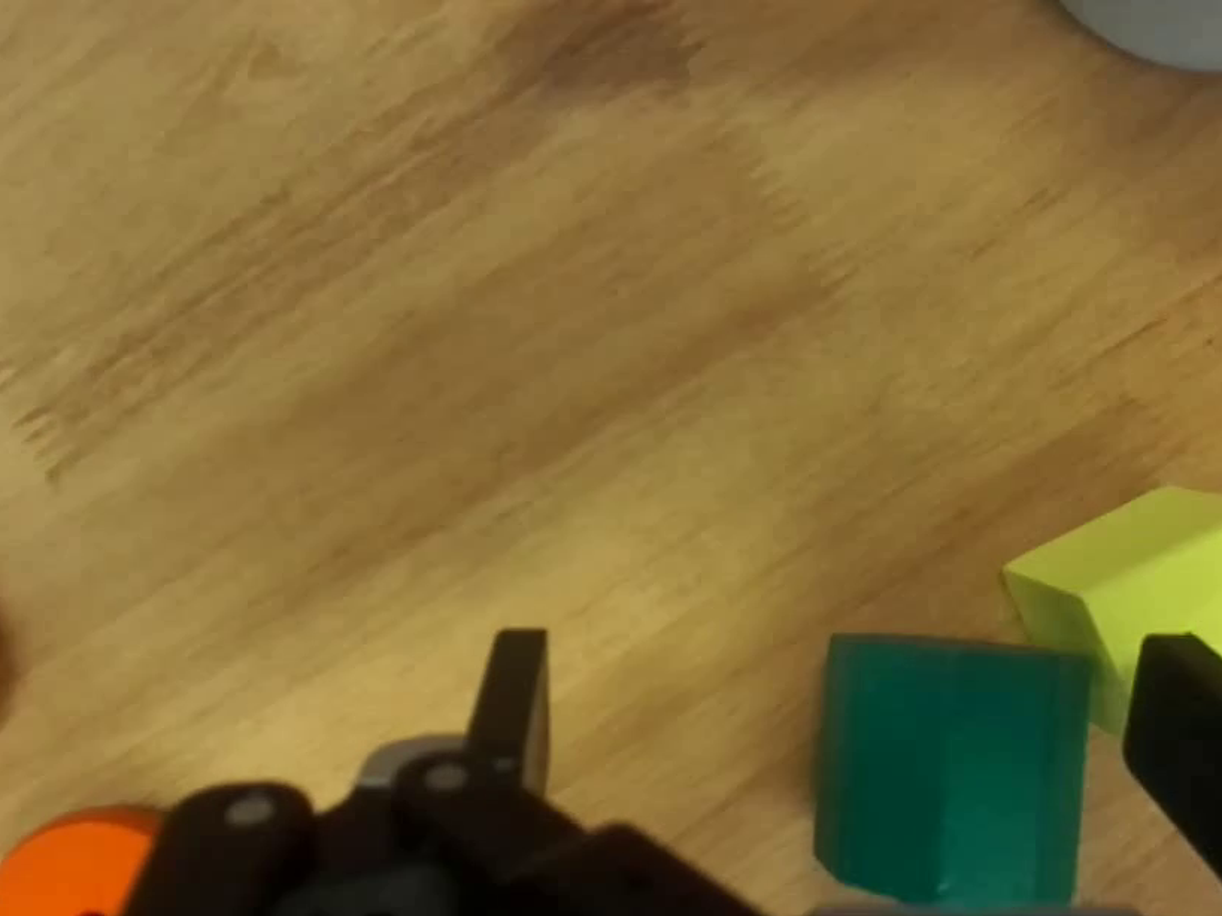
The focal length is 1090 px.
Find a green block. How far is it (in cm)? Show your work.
Location: (951, 758)
Edge pixels: (817, 763), (1081, 785)
Size in pixels = √((1081 − 817)² + (785 − 763)²) = 265 px
True size ≈ 4.0 cm
Depth = focal length × true size ÷ size in pixels = 1090 × 4.0 ÷ 265 = 16.5 cm
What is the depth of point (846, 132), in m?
0.195
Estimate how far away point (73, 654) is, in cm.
18.4
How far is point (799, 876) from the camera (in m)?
0.191
